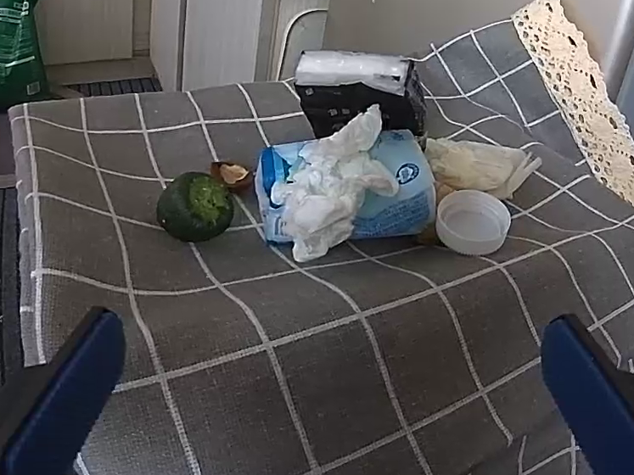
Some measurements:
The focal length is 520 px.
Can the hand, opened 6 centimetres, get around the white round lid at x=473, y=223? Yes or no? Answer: yes
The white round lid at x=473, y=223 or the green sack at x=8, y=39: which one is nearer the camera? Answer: the white round lid
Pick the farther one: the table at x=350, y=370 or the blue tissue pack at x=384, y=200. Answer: the blue tissue pack
